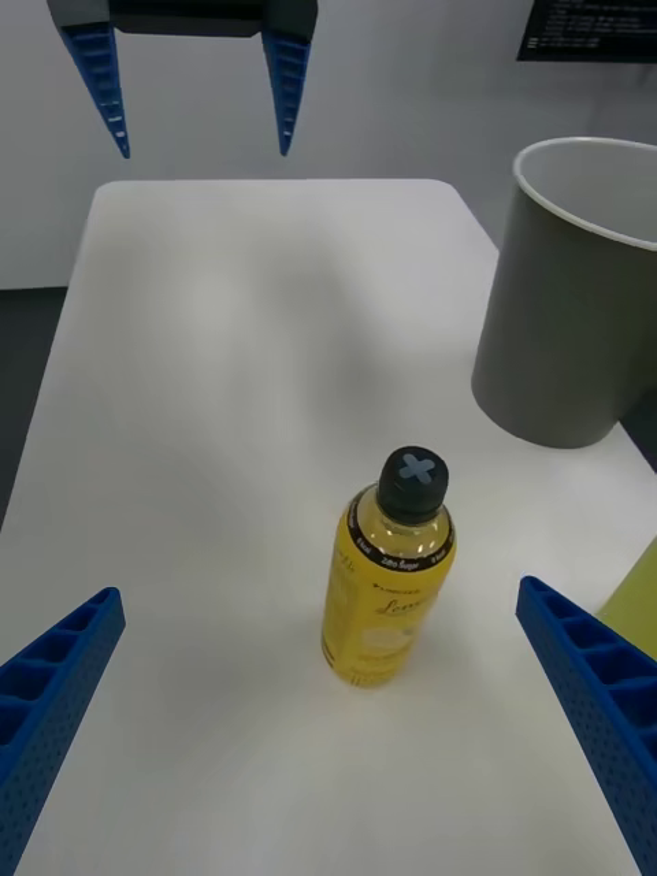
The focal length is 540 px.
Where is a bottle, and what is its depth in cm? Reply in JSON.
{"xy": [390, 552], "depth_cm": 25.8}
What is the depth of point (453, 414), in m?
0.568
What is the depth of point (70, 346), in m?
0.588
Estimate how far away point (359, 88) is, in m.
1.588
